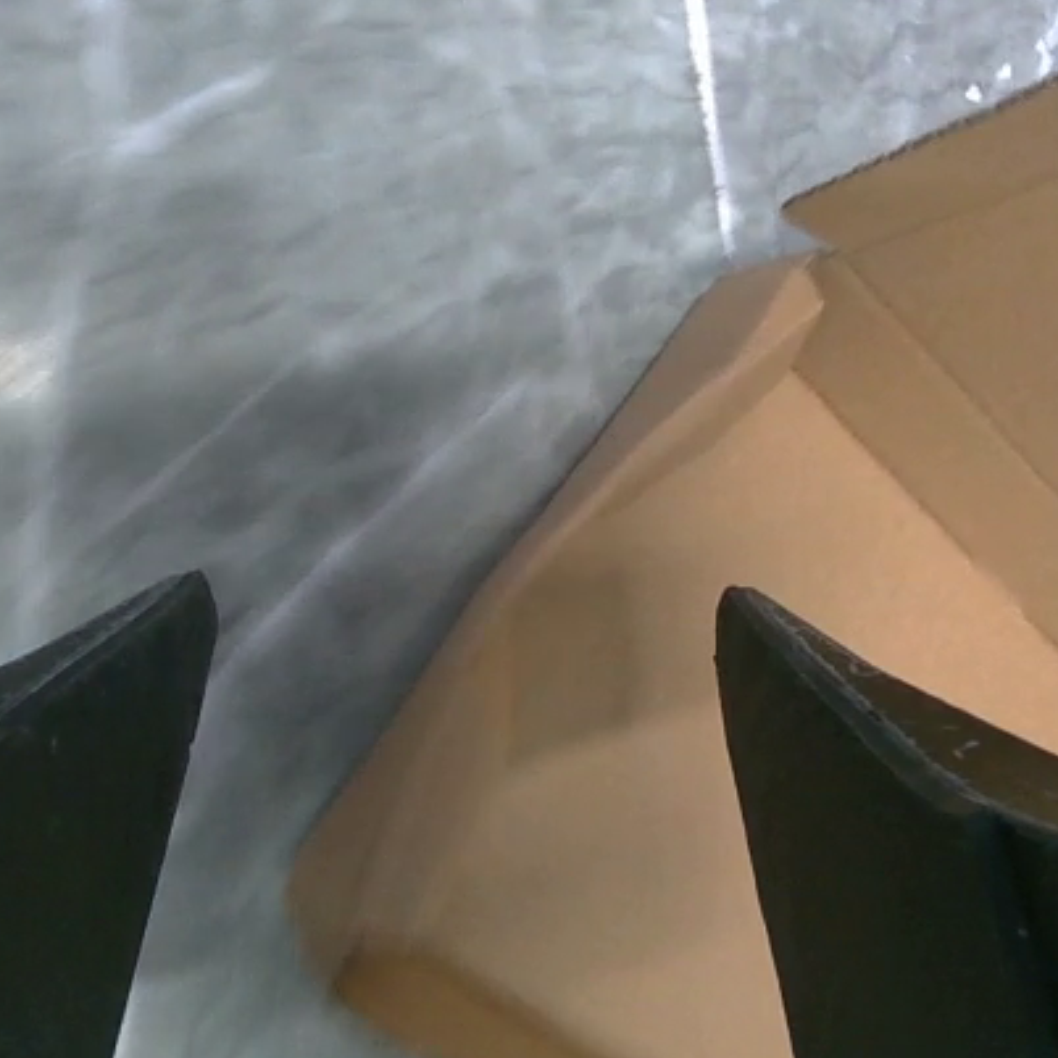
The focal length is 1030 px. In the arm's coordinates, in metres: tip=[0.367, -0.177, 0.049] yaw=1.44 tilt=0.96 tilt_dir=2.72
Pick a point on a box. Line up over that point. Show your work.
Box: at (1017, 435)
Going straight down, the gripper lands at: (395, 587)
Gap right in the image ≈ 0.104 m
Gap up in the image ≈ 0.028 m
Image right, in the arm's axes = (cos(yaw), sin(yaw)) = (cos(1.44), sin(1.44)) = (0.130, 0.991)
Image up, in the arm's axes = (-sin(yaw), cos(yaw)) = (-0.991, 0.130)
Move = gap right × image right + gap up × image up = 0.104 × (0.130, 0.991) + 0.028 × (-0.991, 0.130) = (-0.014, 0.107) m
New position = tip + move = (0.367, -0.177) + (-0.014, 0.107) = (0.353, -0.070) m
Distance to move = √((-0.014)² + 0.107²) = 0.108 m
Already lined up (within 0.02 m)? 0.108 ≥ 0.02, so no
